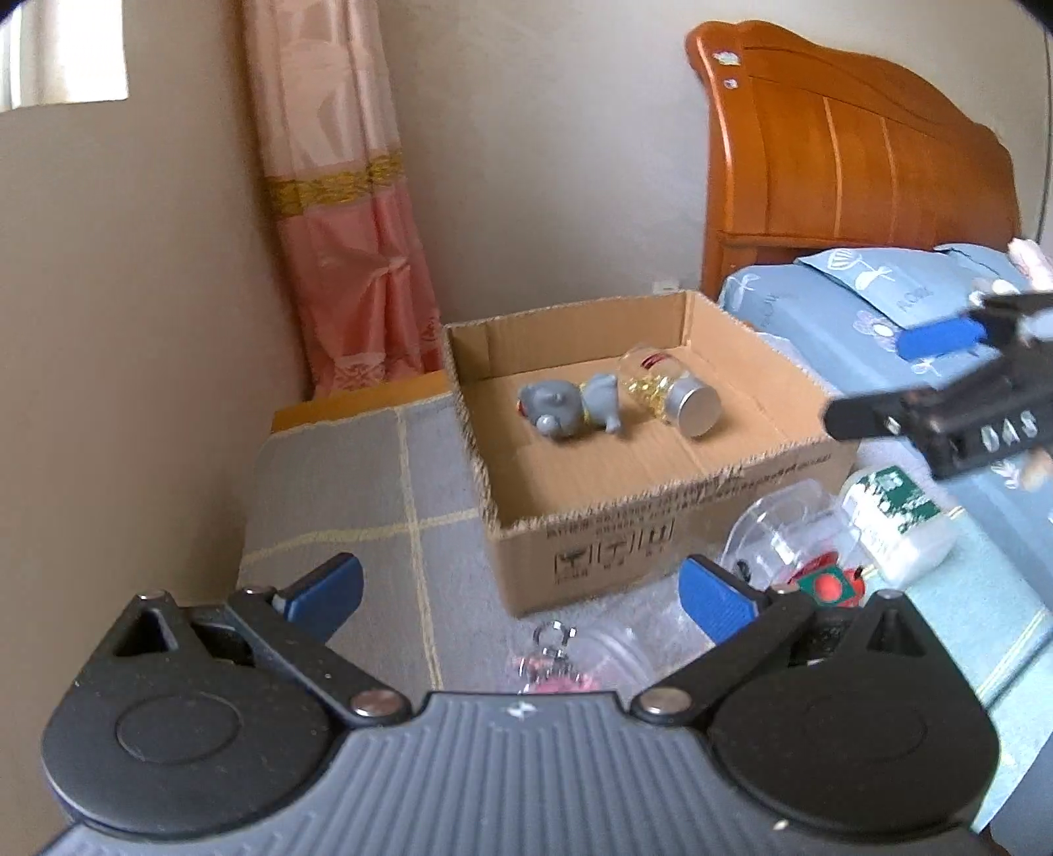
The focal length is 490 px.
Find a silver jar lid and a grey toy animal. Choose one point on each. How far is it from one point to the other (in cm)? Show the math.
Silver jar lid: pixel (692, 408), depth: about 32.8 cm
Grey toy animal: pixel (561, 408), depth: about 33.4 cm
Difference across the image: about 9.2 cm
Depth difference = 33.4 - 32.8 = 0.6 cm
Total distance = sqrt(difference across the image^2 + depth difference^2) = sqrt(9.2^2 + 0.6^2) = 9.2 cm
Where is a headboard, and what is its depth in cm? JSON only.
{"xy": [831, 147], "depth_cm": 86.7}
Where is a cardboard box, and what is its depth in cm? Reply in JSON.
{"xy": [583, 515], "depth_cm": 22.5}
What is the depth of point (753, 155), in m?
0.85
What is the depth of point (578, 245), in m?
1.09
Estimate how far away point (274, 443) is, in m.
0.41
